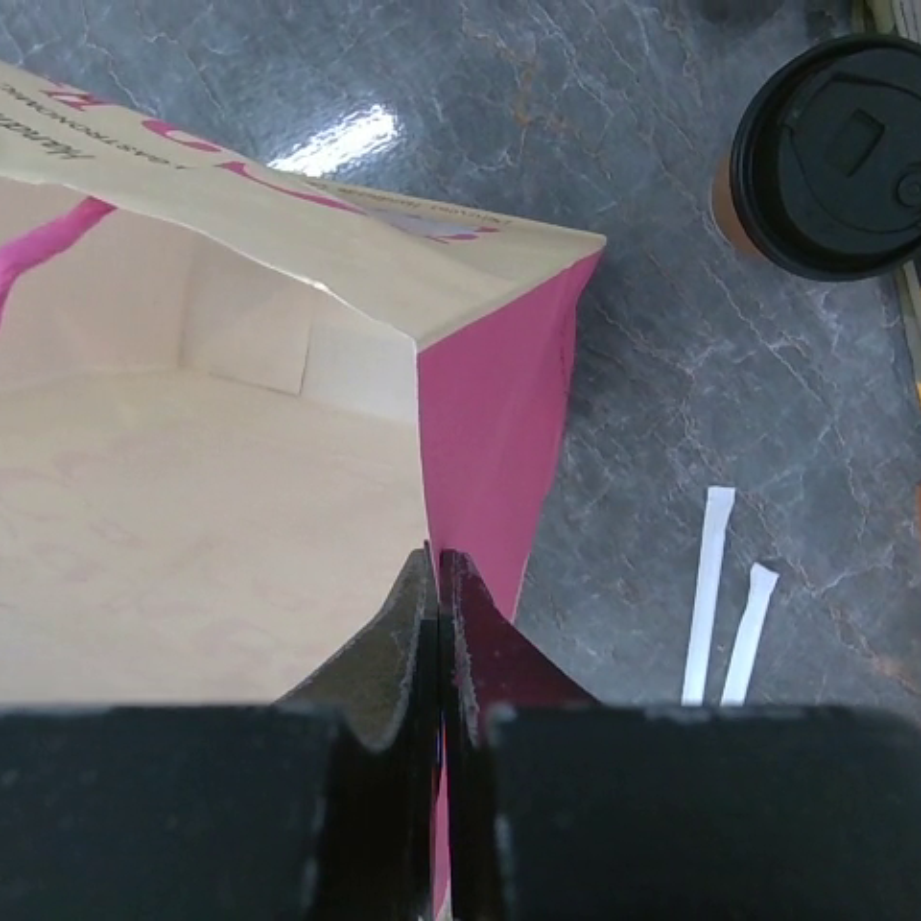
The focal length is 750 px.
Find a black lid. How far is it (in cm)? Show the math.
Location: (852, 152)
Edges: (853, 37), (853, 277)
Span in pixels = 277 - 37 = 240 px
Physical span ≈ 8.6 cm
Depth = focal length × physical span / span in pixels = 750 × 8.6 / 240 = 26.9 cm
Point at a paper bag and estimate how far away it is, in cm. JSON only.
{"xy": [273, 382], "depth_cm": 36.6}
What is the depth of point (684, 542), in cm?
41.4
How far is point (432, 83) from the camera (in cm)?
37.1
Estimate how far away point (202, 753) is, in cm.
3.3
